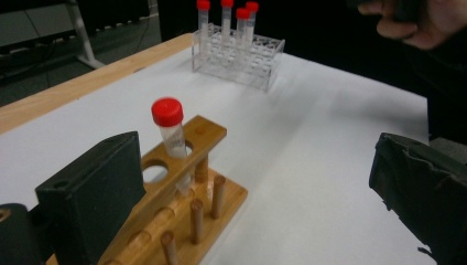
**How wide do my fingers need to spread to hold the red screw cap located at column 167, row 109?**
20 millimeters

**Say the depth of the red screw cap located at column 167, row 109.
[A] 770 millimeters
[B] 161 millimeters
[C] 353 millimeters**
[B]

